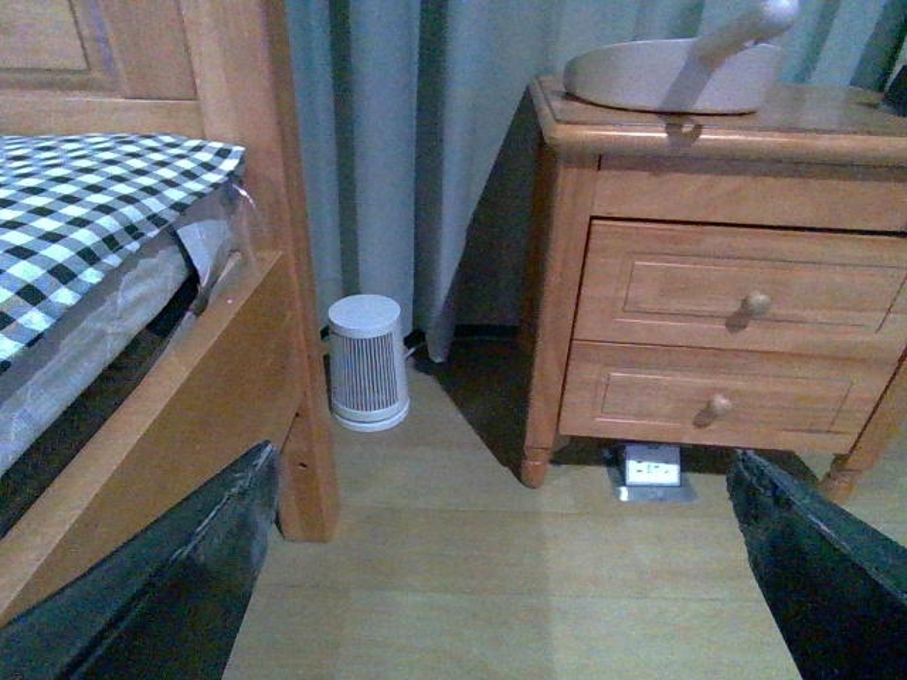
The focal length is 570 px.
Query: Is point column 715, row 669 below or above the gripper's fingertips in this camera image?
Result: Below.
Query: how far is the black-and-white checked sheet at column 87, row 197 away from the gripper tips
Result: About 0.316 m.
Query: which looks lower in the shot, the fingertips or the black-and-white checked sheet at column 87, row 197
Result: The fingertips.
